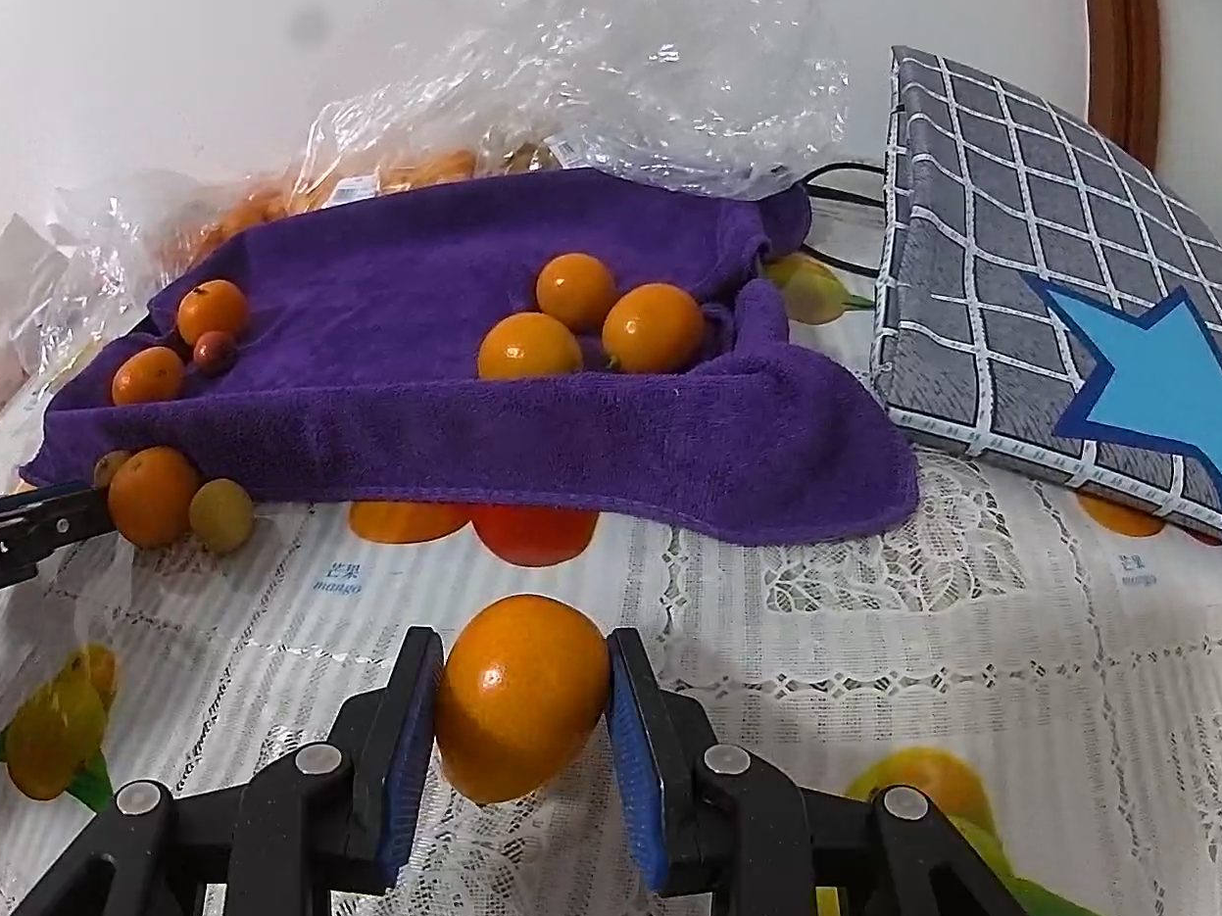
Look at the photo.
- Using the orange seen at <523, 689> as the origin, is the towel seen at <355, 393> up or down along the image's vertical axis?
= up
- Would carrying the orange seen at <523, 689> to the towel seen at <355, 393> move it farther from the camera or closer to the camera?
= farther
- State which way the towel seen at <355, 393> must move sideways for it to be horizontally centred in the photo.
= right
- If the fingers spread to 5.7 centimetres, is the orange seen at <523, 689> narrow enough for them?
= yep
